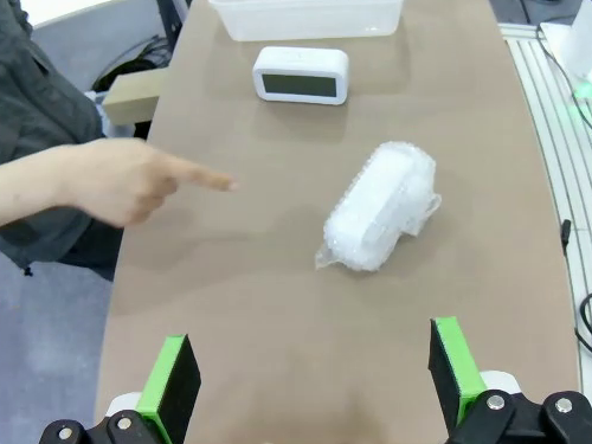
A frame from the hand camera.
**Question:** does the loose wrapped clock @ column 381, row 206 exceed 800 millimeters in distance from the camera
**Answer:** no

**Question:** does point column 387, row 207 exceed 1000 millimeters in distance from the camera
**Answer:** no

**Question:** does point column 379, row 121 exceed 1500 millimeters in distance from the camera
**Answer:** no

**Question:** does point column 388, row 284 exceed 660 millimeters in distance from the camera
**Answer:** no

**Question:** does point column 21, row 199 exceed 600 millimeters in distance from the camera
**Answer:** no

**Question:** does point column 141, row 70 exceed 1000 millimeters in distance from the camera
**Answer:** yes

